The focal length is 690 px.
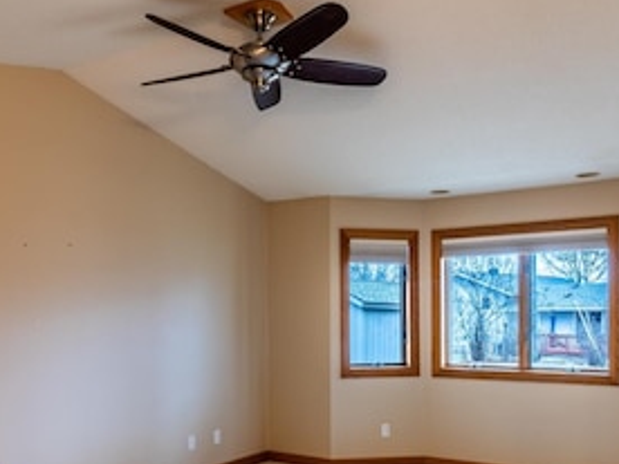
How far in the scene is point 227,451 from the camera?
19.2 feet

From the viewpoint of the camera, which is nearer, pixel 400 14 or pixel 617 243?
pixel 400 14

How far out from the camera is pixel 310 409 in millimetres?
6091

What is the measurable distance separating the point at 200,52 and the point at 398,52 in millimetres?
1088

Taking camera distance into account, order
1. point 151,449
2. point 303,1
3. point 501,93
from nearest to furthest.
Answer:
point 303,1 → point 501,93 → point 151,449

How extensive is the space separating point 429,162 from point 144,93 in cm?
209

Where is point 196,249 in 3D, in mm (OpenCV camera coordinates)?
(-928, 168, 5729)

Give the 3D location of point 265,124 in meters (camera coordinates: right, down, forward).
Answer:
(-0.30, -0.73, 5.01)

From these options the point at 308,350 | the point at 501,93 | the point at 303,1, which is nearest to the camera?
the point at 303,1

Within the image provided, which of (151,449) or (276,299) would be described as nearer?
(151,449)

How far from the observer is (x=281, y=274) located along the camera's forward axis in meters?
6.42

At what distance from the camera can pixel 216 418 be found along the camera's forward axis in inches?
227

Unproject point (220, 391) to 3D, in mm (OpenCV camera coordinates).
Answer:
(-764, 1384, 5852)

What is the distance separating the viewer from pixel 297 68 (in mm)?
3317

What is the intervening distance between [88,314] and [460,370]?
127 inches

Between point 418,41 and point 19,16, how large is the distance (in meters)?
2.01

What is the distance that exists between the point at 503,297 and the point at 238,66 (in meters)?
3.68

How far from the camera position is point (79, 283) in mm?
4714

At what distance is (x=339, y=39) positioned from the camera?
3.79 meters

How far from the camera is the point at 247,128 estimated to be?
202 inches

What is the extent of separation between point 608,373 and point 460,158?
2.10 meters

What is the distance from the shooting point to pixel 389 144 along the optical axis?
503cm

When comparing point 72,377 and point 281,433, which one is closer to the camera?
point 72,377
